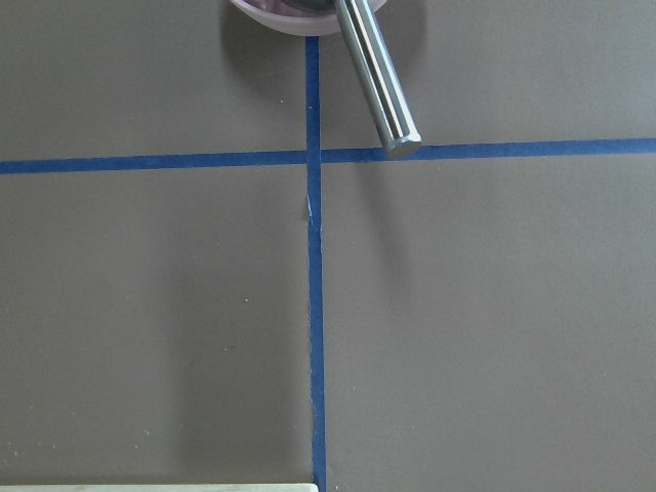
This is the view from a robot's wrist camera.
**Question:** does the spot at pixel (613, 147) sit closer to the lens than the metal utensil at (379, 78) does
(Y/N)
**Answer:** N

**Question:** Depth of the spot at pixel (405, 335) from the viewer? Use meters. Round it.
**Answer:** 0.34 meters

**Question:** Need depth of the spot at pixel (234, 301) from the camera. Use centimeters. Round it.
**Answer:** 35 centimeters

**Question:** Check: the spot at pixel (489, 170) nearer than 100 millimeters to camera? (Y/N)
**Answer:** N

